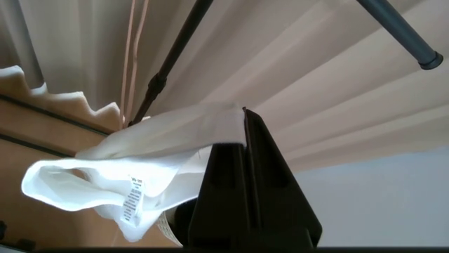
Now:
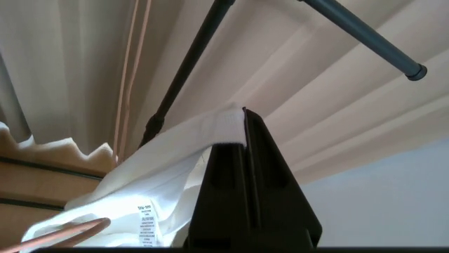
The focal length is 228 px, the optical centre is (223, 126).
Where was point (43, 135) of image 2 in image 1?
[56, 85]
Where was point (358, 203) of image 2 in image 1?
[351, 197]
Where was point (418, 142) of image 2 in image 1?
[424, 145]
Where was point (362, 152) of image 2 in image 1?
[364, 147]
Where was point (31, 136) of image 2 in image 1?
[44, 84]
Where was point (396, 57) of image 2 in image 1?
[407, 42]
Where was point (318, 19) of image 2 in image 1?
out of view
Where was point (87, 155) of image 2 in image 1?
[95, 111]
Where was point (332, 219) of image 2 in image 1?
[322, 208]
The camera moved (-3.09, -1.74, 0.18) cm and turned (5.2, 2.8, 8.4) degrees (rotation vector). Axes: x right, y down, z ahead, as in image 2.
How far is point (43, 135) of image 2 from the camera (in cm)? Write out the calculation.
Match in image 1: (56, 85)
Lens distortion: small
With the camera's turn undone = (56, 85) rotated by (-5.2, -2.8, -8.4) degrees = (37, 131)
Parallax in x = 37 - 43 = -6 px, too small to triangulate
Depth by eye ≈ 98.0 cm
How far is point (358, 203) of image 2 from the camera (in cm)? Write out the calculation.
Match in image 1: (351, 197)
Lens distortion: small
With the camera's turn undone = (351, 197) rotated by (-5.2, -2.8, -8.4) degrees = (351, 199)
Parallax in x = 351 - 358 = -7 px, too small to triangulate
Depth by eye ≈ 94.4 cm
